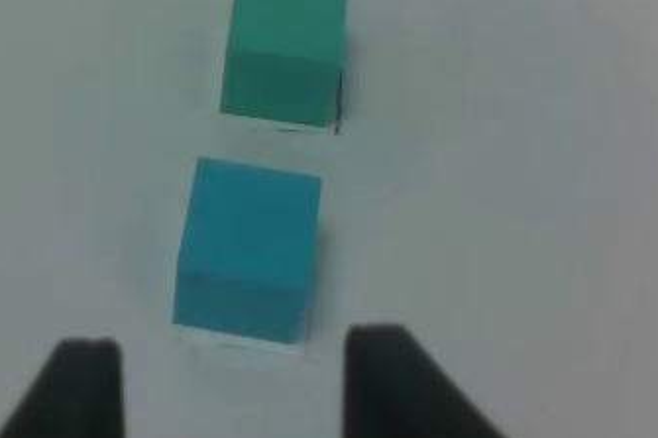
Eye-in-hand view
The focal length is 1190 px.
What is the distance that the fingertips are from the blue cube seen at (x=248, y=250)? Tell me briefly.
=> I estimate 24.5 cm.
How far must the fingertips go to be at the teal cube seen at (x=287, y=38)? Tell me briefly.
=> That's about 30.1 cm.
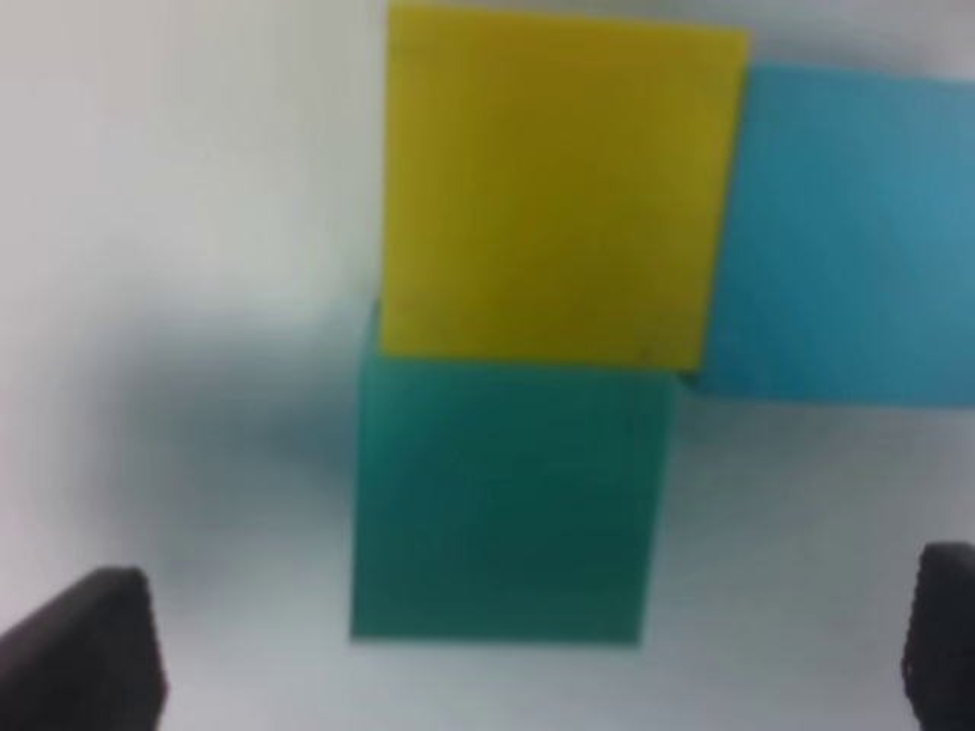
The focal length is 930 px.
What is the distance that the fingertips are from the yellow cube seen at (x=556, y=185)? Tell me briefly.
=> I estimate 5.3 cm.
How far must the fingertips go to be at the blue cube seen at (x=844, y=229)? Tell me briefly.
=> That's about 6.4 cm.
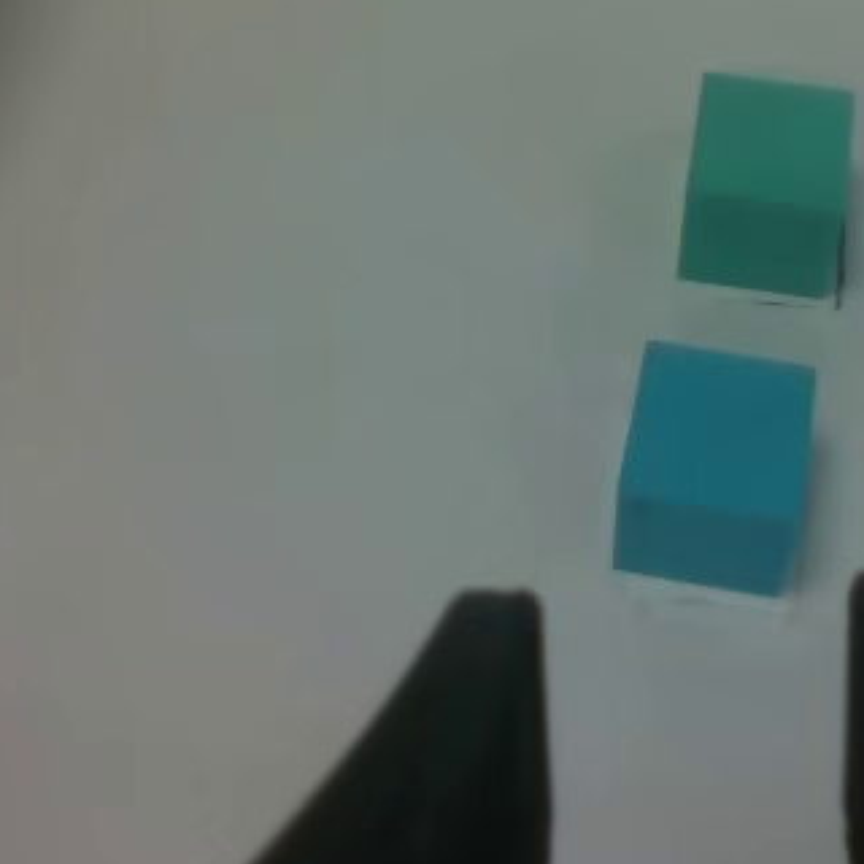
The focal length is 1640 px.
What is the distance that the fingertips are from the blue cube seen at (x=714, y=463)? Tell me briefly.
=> I estimate 24.5 cm.
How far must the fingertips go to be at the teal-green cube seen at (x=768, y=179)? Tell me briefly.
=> That's about 29.9 cm.
